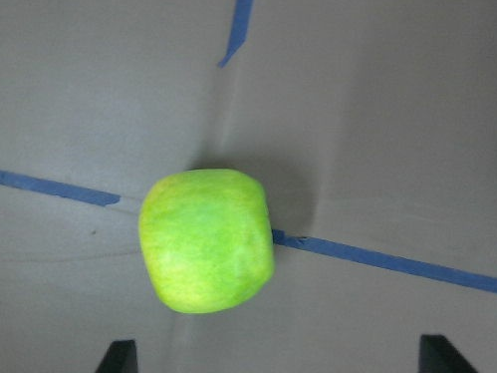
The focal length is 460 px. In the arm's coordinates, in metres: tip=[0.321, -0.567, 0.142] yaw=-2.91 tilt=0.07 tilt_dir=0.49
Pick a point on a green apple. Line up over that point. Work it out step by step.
Green apple: at (204, 223)
Spot straight below the gripper: (275, 266)
Error right in the picture ≈ -0.036 m
Error up in the picture ≈ 0.026 m
Picture right, in the arm's axes = (cos(yaw), sin(yaw)) = (cos(-2.91), sin(-2.91)) = (-0.973, -0.230)
Picture up, in the arm's axes = (-sin(yaw), cos(yaw)) = (0.230, -0.973)
Move = error right × picture right + error up × picture up = -0.036 × (-0.973, -0.230) + 0.026 × (0.230, -0.973) = (0.041, -0.017) m
Goal = tip + move = (0.321, -0.567) + (0.041, -0.017) = (0.362, -0.584) m
Length of the move = √(0.041² + (-0.017)²) = 0.044 m
Lined up before moving (within 0.02 m)? 0.044 ≥ 0.02, so no
